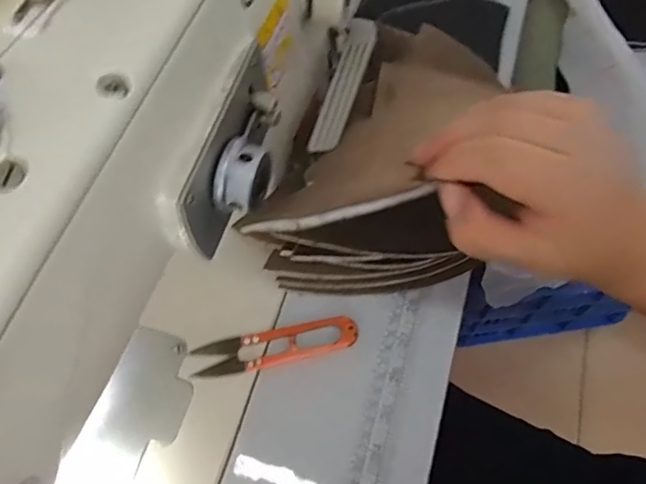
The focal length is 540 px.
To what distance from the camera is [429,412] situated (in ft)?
1.18

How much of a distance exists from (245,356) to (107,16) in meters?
0.24

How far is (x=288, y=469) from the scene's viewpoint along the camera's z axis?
347 mm

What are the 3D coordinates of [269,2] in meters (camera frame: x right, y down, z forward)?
(-0.028, -0.128, 0.290)

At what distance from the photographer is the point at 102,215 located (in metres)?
0.20

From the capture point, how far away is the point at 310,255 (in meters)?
0.37

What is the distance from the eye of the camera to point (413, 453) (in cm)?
35.0

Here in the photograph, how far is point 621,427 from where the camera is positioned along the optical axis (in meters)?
1.08

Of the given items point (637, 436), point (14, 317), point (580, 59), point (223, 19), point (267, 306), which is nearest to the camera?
point (14, 317)

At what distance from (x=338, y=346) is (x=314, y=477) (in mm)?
84

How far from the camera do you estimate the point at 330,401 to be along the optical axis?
36.3 cm

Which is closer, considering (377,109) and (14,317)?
(14,317)

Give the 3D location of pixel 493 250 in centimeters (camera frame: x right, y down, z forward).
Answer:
(7.8, 0.4, 24.9)

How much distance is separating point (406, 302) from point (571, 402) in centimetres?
91.3

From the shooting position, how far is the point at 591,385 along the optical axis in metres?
1.10

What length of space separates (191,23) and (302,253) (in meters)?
0.18

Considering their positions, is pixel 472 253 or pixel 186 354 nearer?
pixel 472 253

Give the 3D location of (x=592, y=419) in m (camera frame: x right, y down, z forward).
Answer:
(0.552, 0.365, 1.114)

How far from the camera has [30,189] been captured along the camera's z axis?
6.98 inches

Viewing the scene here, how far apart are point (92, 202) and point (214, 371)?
209mm

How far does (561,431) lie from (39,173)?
47.56 inches

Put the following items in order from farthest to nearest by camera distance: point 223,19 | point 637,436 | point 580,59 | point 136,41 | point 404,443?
1. point 637,436
2. point 580,59
3. point 404,443
4. point 223,19
5. point 136,41

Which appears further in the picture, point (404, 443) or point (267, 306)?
point (267, 306)
